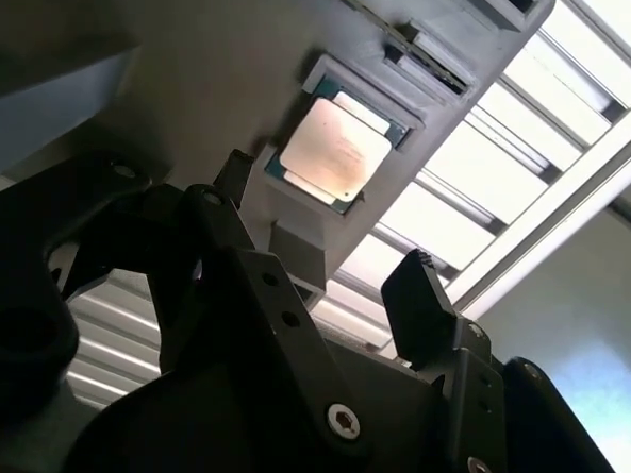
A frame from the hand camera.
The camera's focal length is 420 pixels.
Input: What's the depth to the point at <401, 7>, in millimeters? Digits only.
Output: 176
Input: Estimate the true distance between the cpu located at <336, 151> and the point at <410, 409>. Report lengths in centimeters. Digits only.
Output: 13.4
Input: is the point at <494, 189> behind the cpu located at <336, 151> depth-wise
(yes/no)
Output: Yes
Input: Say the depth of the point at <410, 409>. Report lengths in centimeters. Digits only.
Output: 8.2
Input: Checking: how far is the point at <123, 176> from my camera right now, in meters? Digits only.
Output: 0.097
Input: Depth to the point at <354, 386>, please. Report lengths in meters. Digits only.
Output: 0.080
